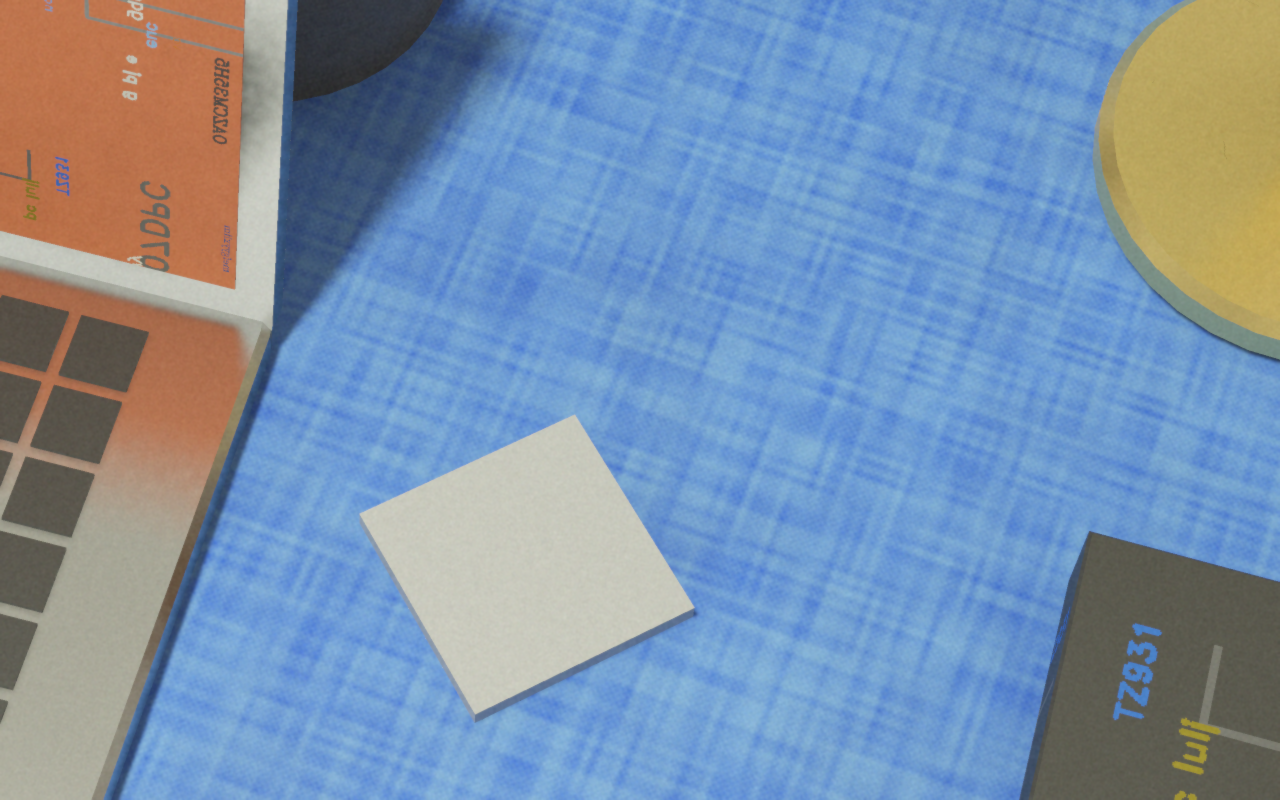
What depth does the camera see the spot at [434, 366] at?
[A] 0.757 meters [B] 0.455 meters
[A] 0.757 meters
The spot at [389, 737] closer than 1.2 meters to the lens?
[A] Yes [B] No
[A] Yes
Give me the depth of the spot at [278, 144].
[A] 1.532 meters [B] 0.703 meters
[B] 0.703 meters
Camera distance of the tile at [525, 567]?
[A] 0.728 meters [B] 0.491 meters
[A] 0.728 meters
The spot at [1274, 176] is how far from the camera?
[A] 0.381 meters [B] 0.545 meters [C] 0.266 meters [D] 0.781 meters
[D] 0.781 meters
